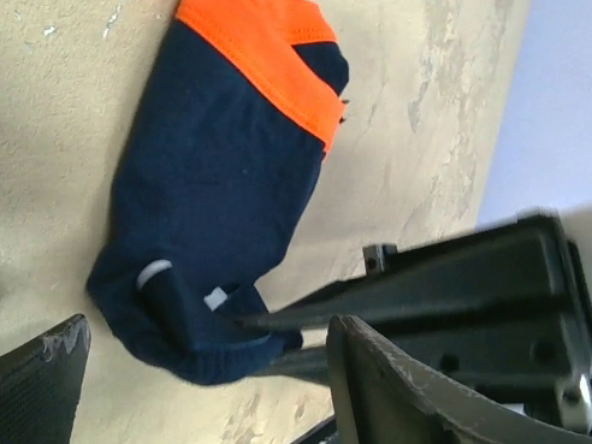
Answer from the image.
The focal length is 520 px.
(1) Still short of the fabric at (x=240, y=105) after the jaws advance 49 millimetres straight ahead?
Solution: yes
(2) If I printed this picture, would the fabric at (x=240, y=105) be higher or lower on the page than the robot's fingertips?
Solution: higher
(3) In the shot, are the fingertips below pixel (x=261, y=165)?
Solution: yes
